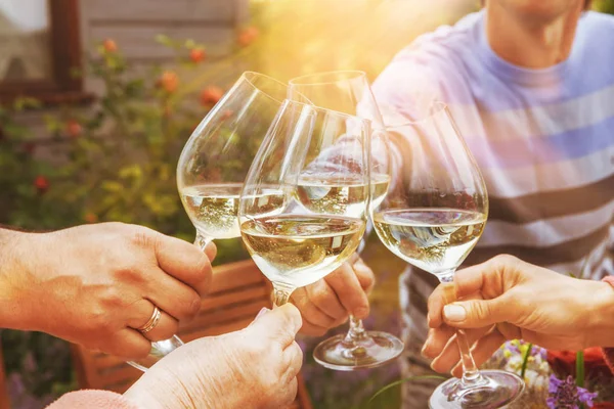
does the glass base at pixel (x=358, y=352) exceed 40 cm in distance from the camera Yep
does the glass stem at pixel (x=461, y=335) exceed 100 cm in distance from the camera Nope
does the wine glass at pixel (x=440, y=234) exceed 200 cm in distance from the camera Nope
